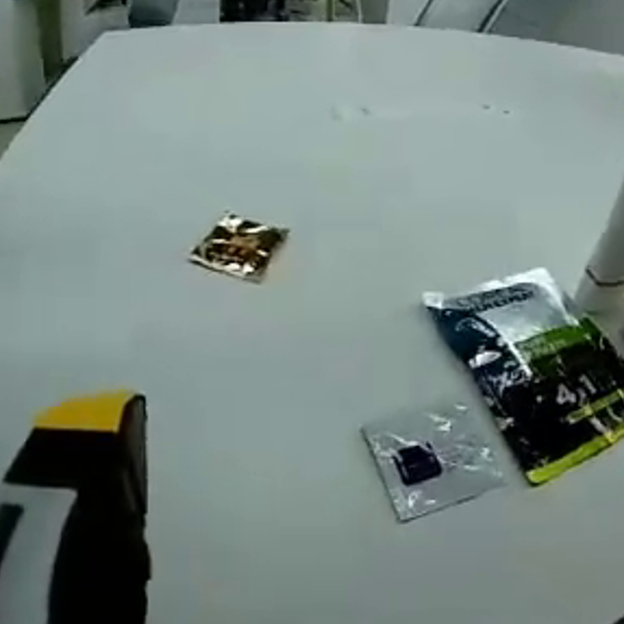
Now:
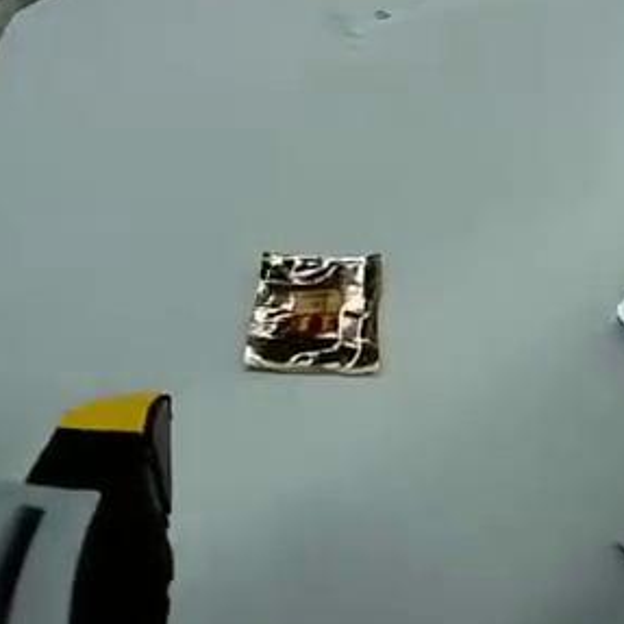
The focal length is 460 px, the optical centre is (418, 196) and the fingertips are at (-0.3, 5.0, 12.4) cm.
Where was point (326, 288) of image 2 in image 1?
[252, 237]
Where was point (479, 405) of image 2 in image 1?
[309, 316]
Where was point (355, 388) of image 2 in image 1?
[243, 287]
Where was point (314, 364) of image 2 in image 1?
[225, 268]
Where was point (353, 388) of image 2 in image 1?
[242, 286]
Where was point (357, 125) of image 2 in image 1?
[315, 167]
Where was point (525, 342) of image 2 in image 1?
[356, 296]
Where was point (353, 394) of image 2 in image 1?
[240, 288]
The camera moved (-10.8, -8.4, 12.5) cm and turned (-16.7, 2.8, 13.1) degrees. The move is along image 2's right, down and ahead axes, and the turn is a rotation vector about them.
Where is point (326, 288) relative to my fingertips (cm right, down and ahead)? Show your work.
Same point in image 1: (252, 237)
Lens distortion: small
Without the rotation = (252, 237) rotated by (16.7, -2.8, -13.1) degrees = (224, 143)
Disparity in y = 143 - 288 = -145 px
Pixels from centre = 143 - 196 = -53 px
Depth = (focal length * move down - pixels from centre * move ahead) / disparity = (460 * (-8.4) - (-53) * 12.5) / (-145) = (-3864 - (-662.5)) / (-145) = -3201.5 / (-145) = 22.1 cm
Right of the camera = (x - centre x) * depth / focal length = (326 - 418) * 22.1 / 460 = -4.4 cm
Down from the camera = (y - centre y) * depth / focal length = (288 - 196) * 22.1 / 460 = 4.4 cm
From the fingertips = (right, down, depth) - fingertips = (-4.4, 4.4, 22.1) - (-0.3, 5.0, 12.4) = (-4.1, -0.6, 9.7) cm
Is that point where the fingertips would close? no
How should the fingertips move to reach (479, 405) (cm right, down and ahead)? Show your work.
Same point in image 1: (309, 316)
Lens distortion: large, but it mostly cancels out here
Without the rotation = (309, 316) rotated by (16.7, -2.8, -13.1) degrees = (304, 204)
Disparity in y = 204 - 405 = -201 px
Pixels from centre = 204 - 196 = 8 px
Depth = (focal length * move down - pixels from centre * move ahead) / disparity = (460 * (-8.4) - 8 * 12.5) / (-201) = (-3864 - 100) / (-201) = -3964 / (-201) = 19.7 cm
Right of the camera ~ 2.8 cm
Down from the camera ~ 9.7 cm
From the fingertips = (right, down, depth) - fingertips = (2.8, 9.7, 19.7) - (-0.3, 5.0, 12.4) = (3.1, 4.7, 7.3) cm
Is that point where the fingertips would close? no
